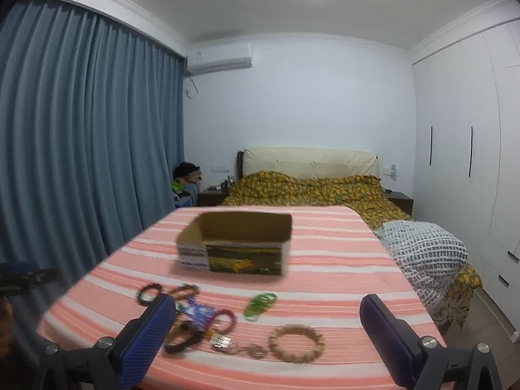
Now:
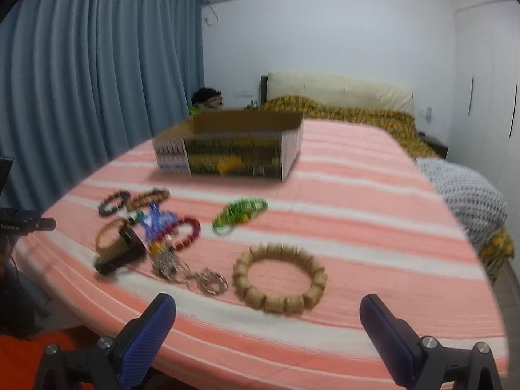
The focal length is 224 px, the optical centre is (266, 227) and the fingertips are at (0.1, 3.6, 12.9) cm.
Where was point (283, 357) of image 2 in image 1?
[309, 383]
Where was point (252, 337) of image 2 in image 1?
[289, 376]
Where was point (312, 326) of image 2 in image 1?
[322, 366]
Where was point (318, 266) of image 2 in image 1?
[318, 334]
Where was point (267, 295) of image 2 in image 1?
[294, 353]
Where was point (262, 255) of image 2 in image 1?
[284, 332]
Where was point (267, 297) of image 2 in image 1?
[294, 355]
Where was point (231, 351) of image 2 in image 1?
[278, 386]
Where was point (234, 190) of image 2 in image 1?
[248, 285]
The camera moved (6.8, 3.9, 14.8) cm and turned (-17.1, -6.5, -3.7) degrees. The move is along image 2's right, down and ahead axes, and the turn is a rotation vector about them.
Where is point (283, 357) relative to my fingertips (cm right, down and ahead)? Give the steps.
Same point in image 1: (309, 383)
Lens distortion: too large to triangulate
Depth ≈ 15.3 cm
Right of the camera ≈ 1.3 cm
Down from the camera ≈ 10.0 cm
From the fingertips = (right, down, depth) − fingertips = (1.3, 10.0, 15.3) − (0.1, 3.6, 12.9) = (1.2, 6.4, 2.4) cm
Between the fingers? no
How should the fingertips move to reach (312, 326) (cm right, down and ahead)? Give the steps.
Same point in image 1: (322, 366)
Lens distortion: too large to triangulate
Depth ≈ 17.3 cm
Right of the camera ≈ 3.8 cm
Down from the camera ≈ 8.3 cm
From the fingertips = (right, down, depth) − fingertips = (3.8, 8.3, 17.3) − (0.1, 3.6, 12.9) = (3.7, 4.7, 4.4) cm
Between the fingers? no
